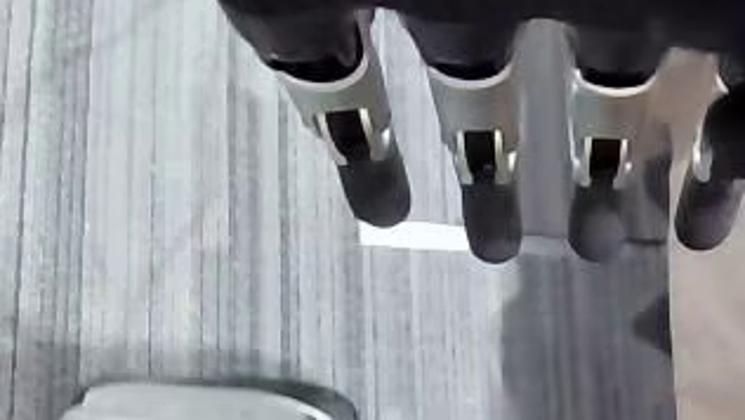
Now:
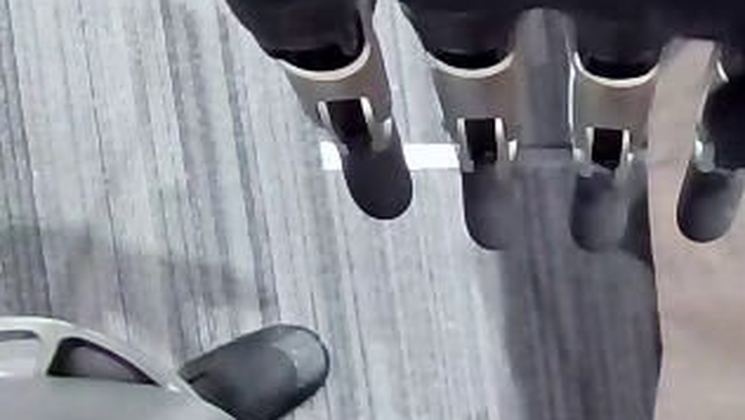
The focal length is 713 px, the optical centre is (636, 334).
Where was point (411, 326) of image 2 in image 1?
[429, 398]
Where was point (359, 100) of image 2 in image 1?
on the gripper
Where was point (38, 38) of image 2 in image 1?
[112, 111]
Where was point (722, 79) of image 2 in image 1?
on the gripper
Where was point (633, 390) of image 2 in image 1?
out of view
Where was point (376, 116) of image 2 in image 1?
on the gripper
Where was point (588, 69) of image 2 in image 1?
on the gripper
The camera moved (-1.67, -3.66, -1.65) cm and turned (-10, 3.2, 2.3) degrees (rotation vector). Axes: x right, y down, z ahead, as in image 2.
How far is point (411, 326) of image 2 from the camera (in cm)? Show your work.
Same point in image 1: (429, 398)
Lens distortion: small
With the camera's turn undone = (429, 398) rotated by (10, -3.2, -2.3) degrees = (386, 282)
Parallax in y = 282 - 326 = -44 px
Pixels from centre = 282 - 334 = -52 px
Depth = (focal length · move down - pixels from centre · move ahead) / parallax = (713 · (-3.66) - (-52) · (-1.65)) / (-44) = (-2609.58 - 85.8) / (-44) = -2695.38 / (-44) = 61.3 cm
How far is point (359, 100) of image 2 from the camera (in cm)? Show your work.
Same point in image 1: it moves with the camera, so can't triangulate
Depth by eye ≈ 13.8 cm
